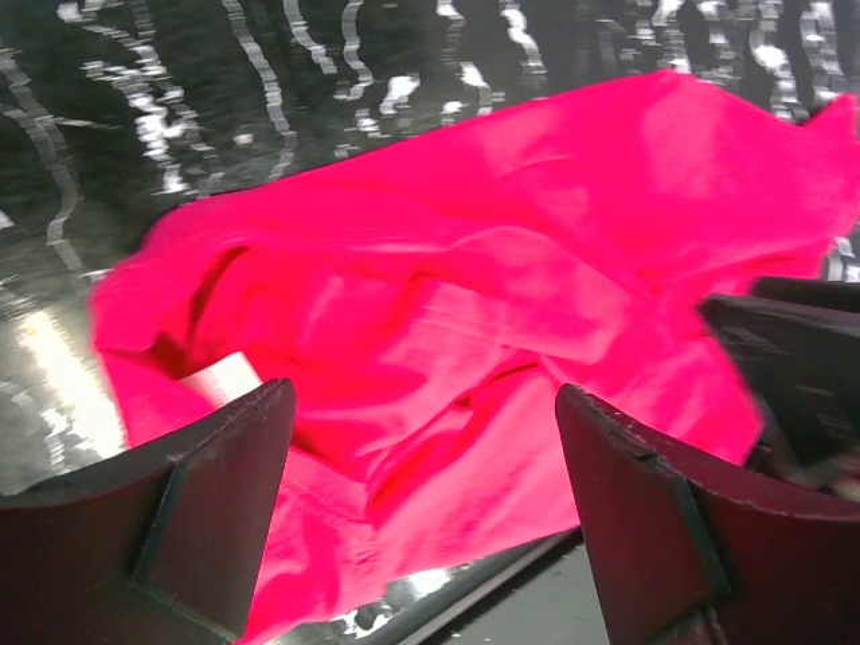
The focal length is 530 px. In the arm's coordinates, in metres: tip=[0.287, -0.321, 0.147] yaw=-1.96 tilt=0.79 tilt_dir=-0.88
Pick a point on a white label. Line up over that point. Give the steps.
White label: at (229, 379)
Where the gripper would land: (322, 324)
Offset right in the image ≈ -0.044 m
Offset up in the image ≈ -0.019 m
Image right, in the arm's axes = (cos(yaw), sin(yaw)) = (cos(-1.96), sin(-1.96)) = (-0.379, -0.925)
Image up, in the arm's axes = (-sin(yaw), cos(yaw)) = (0.925, -0.379)
Move = offset right × image right + offset up × image up = -0.044 × (-0.379, -0.925) + (-0.019) × (0.925, -0.379) = (-0.001, 0.048) m
New position = tip + move = (0.287, -0.321) + (-0.001, 0.048) = (0.286, -0.273) m
Length of the move = √((-0.001)² + 0.048²) = 0.048 m
Lined up before moving (within 0.02 m)? 0.048 ≥ 0.02, so no
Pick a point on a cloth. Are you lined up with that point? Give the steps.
Cloth: at (470, 268)
Where the gripper would land: (322, 324)
Offset right in the image ≈ 0.080 m
Offset up in the image ≈ 0.025 m
Image right, in the arm's axes = (cos(yaw), sin(yaw)) = (cos(-1.96), sin(-1.96)) = (-0.379, -0.925)
Image up, in the arm's axes = (-sin(yaw), cos(yaw)) = (0.925, -0.379)
Move = offset right × image right + offset up × image up = 0.080 × (-0.379, -0.925) + 0.025 × (0.925, -0.379) = (-0.007, -0.083) m
New position = tip + move = (0.287, -0.321) + (-0.007, -0.083) = (0.280, -0.404) m
Length of the move = √((-0.007)² + (-0.083)²) = 0.083 m
Lined up (within 0.02 m)? 0.083 ≥ 0.02, so no
